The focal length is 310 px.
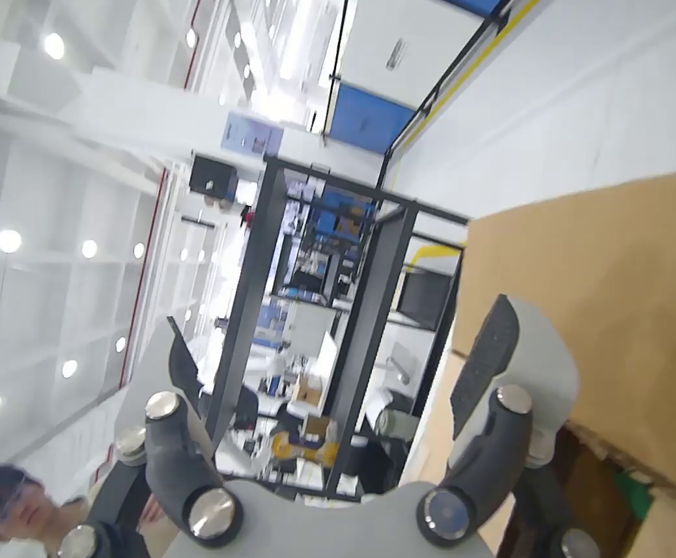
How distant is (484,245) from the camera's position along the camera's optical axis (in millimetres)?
245

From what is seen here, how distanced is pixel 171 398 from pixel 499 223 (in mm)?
229

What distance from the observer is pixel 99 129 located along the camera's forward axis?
290.0 cm

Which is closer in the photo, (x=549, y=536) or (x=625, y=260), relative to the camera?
(x=549, y=536)

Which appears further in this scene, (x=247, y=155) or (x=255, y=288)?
(x=247, y=155)

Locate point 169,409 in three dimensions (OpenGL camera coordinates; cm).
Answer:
(-4.1, -3.2, -7.5)

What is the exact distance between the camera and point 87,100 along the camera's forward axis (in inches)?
111.35

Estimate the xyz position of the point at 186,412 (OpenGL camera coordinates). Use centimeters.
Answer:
(-3.8, -3.4, -7.8)

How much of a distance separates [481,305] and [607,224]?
115 mm

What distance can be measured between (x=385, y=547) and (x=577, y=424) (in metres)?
0.147

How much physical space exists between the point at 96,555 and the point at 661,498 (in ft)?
0.606

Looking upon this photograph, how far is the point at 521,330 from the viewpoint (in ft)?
0.264

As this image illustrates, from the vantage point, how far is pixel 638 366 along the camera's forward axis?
12.0 centimetres

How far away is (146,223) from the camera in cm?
480.1

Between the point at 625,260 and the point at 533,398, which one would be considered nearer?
the point at 533,398

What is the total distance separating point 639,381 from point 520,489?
9.1cm

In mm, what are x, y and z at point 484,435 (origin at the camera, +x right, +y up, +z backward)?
(33, -36, -68)

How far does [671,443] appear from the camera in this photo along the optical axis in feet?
0.341

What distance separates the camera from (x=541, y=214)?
183mm

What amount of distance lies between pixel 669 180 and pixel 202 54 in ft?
17.402

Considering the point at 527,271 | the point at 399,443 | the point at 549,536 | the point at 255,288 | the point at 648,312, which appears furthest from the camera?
the point at 399,443

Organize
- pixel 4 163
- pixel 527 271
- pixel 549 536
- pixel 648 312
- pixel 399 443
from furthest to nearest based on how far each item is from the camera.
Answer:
pixel 4 163
pixel 399 443
pixel 527 271
pixel 648 312
pixel 549 536

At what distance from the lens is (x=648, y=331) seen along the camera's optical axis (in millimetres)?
117
